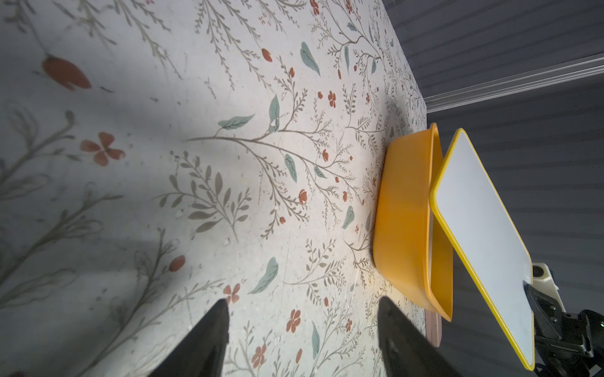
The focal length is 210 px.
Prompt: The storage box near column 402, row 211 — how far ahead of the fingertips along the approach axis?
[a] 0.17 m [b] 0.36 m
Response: [a] 0.17 m

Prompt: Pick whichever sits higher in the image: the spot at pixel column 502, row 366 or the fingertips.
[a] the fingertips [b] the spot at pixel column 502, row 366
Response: [a] the fingertips

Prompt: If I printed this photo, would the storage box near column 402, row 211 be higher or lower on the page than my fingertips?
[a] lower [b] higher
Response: [b] higher

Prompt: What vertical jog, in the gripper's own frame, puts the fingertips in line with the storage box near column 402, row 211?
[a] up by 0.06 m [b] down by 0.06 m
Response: [b] down by 0.06 m

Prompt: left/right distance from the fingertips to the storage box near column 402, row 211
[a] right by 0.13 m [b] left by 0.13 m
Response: [a] right by 0.13 m

